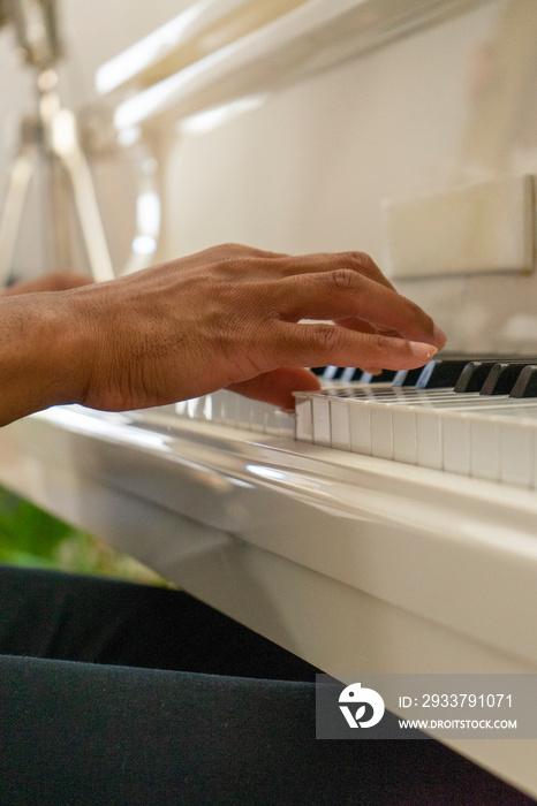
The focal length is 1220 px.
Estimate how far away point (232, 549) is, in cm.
50.9
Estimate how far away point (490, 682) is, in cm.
37.8
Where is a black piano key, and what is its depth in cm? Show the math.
Location: (440, 373)
Endpoints: (416, 385), (467, 362)
Apparent size = √((467 - 416)² + (385 - 362)²) = 56 px
True size ≈ 2.3 cm
Depth = focal length · true size / apparent size = 1220 · 2.3 / 56 = 50.1 cm
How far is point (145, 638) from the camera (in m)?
0.58
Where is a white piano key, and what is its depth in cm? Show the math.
Location: (516, 453)
Endpoints: (514, 420), (519, 486)
Apparent size = √((519 - 514)² + (486 - 420)²) = 66 px
True size ≈ 2.0 cm
Depth = focal length · true size / apparent size = 1220 · 2.0 / 66 = 37.0 cm
